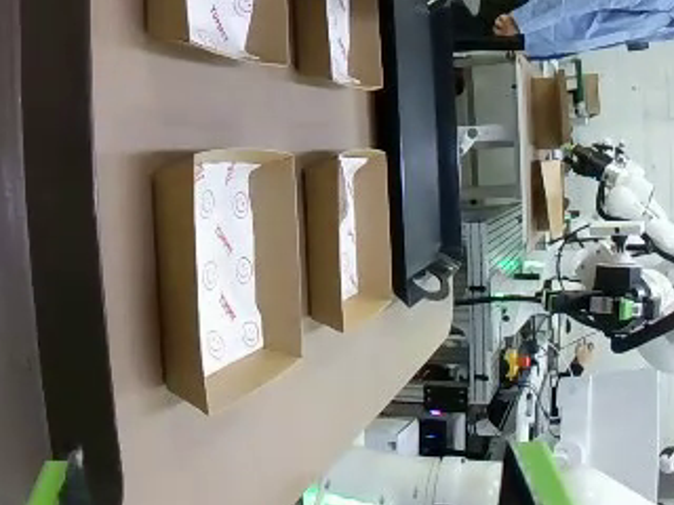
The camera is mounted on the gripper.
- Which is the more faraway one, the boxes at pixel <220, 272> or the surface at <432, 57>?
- the surface at <432, 57>
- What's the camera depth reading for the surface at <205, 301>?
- 47.1 cm
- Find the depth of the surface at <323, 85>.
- 67.3 cm
